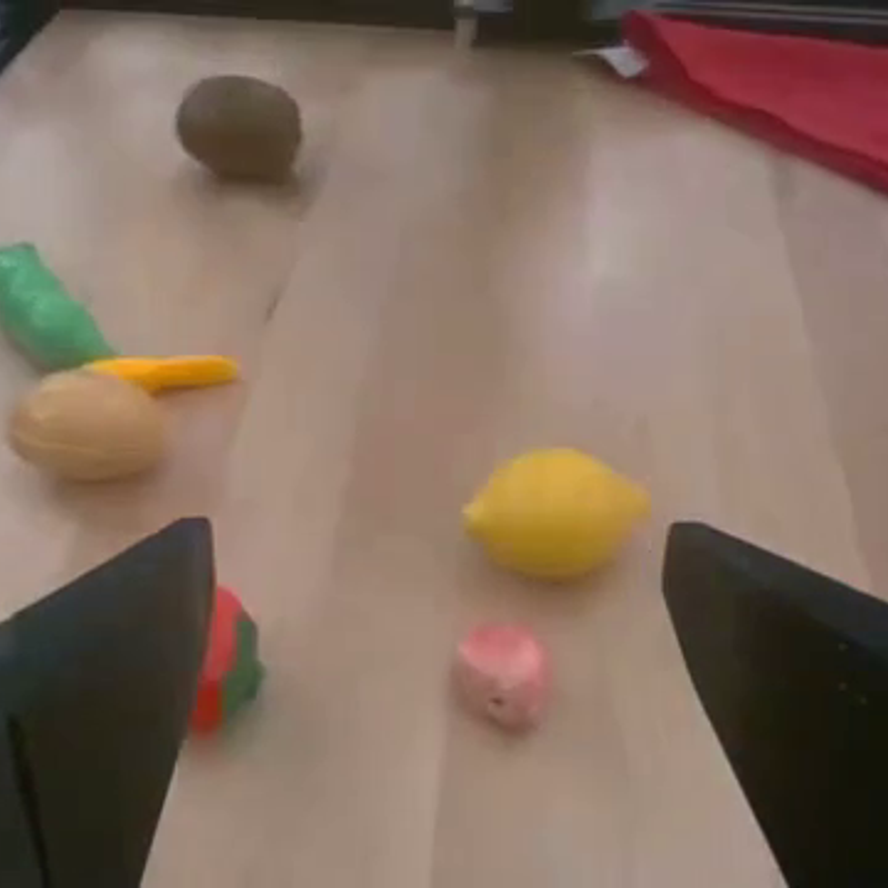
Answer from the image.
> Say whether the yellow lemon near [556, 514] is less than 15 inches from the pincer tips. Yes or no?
Yes
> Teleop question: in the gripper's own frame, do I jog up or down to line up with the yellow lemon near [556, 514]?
Down
